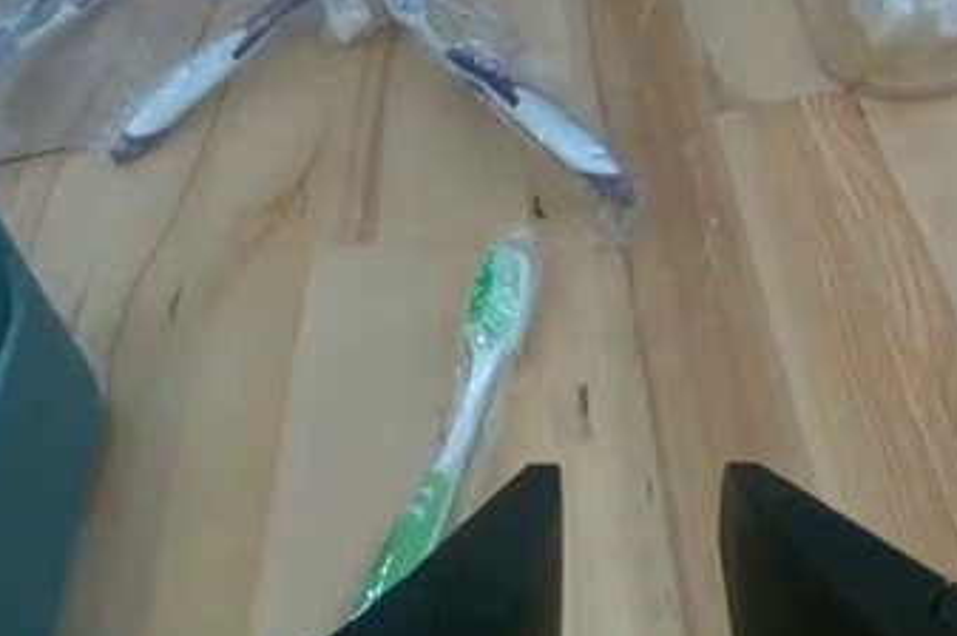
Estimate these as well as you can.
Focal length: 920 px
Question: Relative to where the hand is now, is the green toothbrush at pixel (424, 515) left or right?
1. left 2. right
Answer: 1

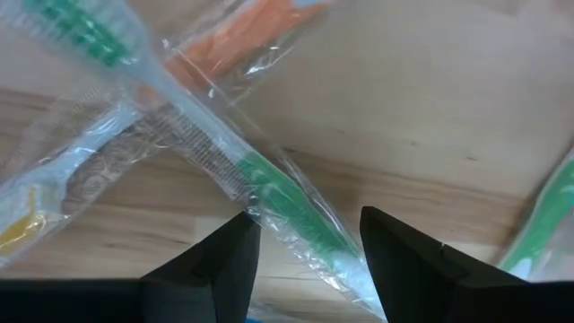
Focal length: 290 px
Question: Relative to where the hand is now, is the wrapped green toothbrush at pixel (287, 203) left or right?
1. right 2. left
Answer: 2

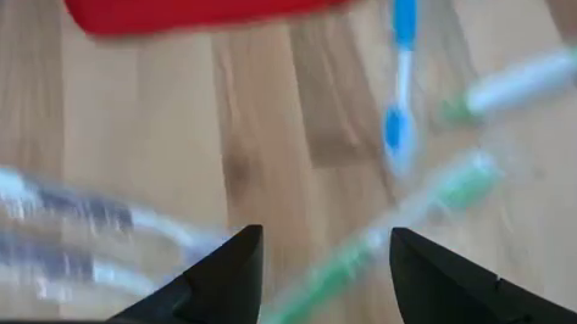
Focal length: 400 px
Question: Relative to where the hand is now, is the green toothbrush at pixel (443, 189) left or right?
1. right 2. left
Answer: 1

